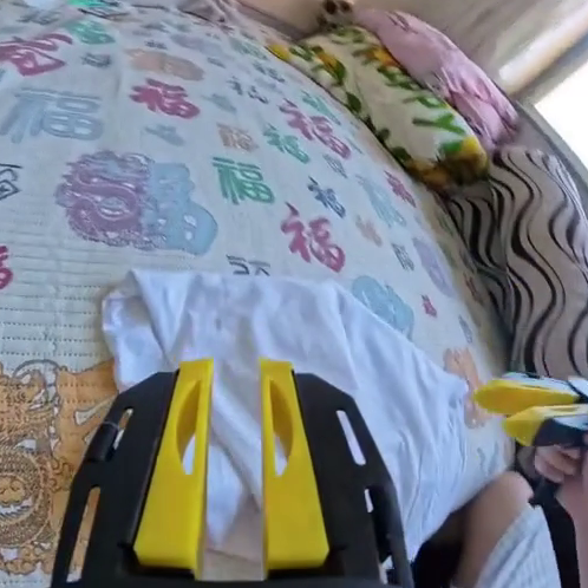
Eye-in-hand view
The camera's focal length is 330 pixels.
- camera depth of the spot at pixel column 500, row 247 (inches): 45
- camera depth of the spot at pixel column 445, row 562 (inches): 19
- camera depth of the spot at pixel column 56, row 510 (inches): 7
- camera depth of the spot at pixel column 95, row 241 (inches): 13
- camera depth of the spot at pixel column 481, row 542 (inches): 18
